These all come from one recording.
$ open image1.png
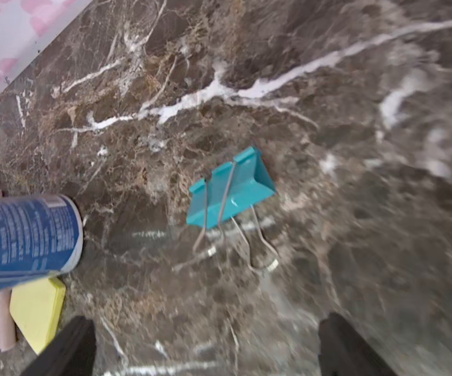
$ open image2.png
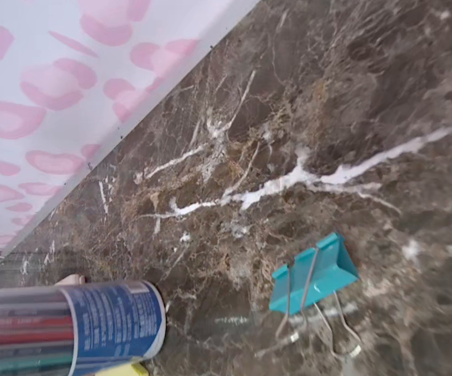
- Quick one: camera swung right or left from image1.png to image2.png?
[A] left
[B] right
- A
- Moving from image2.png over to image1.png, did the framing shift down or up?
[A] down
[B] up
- A
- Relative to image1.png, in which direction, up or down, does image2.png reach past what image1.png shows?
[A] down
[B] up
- B
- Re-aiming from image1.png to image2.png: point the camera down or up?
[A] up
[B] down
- A
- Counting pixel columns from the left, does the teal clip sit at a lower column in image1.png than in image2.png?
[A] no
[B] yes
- B
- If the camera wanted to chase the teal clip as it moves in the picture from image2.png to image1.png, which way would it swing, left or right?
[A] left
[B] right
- A
